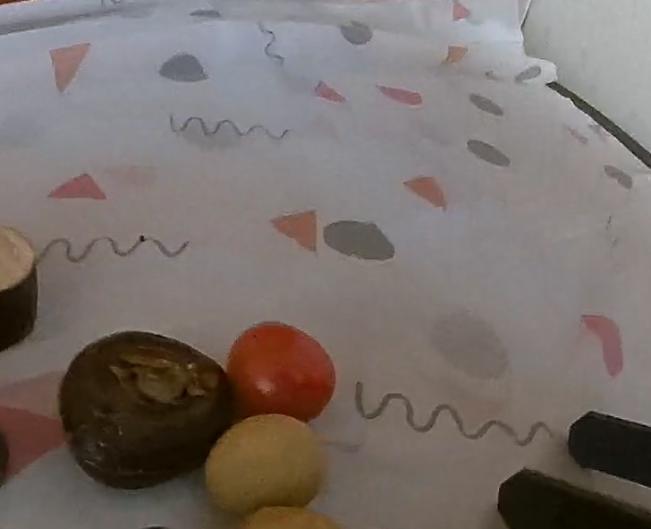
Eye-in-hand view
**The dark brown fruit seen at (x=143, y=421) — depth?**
0.118 m.

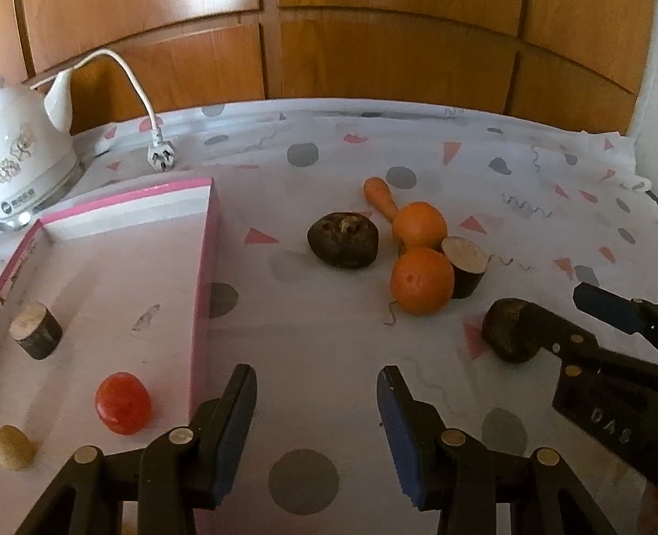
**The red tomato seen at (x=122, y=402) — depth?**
0.118 m.

